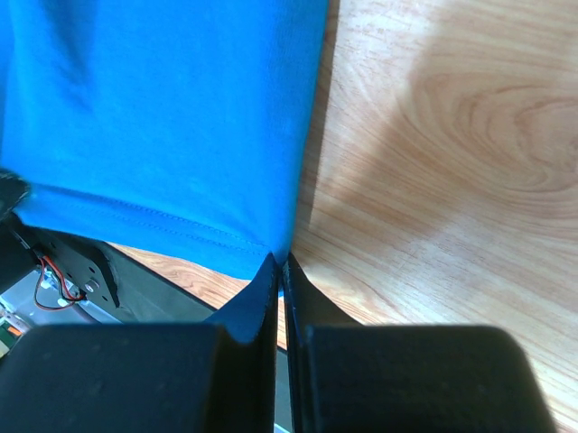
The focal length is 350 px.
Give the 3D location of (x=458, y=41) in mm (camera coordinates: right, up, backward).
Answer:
(37, 37, -73)

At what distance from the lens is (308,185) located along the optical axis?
4.67 inches

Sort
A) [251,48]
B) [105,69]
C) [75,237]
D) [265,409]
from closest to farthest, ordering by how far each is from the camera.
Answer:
[265,409]
[251,48]
[105,69]
[75,237]

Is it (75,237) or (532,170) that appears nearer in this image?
(532,170)

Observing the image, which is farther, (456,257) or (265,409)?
(456,257)

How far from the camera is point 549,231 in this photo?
0.088 m

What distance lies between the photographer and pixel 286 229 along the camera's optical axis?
129 mm

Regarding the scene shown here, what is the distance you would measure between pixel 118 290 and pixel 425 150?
261 mm

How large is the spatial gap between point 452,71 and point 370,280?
0.080 meters

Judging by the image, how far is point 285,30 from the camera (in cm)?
8.6

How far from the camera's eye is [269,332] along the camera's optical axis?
2.73 inches

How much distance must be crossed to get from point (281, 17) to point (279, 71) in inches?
0.52

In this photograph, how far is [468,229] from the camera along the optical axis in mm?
99

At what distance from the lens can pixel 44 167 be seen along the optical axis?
150 millimetres

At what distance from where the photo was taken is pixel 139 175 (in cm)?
14.3

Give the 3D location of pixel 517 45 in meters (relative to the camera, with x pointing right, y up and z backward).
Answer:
(0.046, 0.034, -0.069)

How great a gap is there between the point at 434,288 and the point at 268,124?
78 mm

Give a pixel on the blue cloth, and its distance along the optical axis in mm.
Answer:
(163, 108), 120 mm
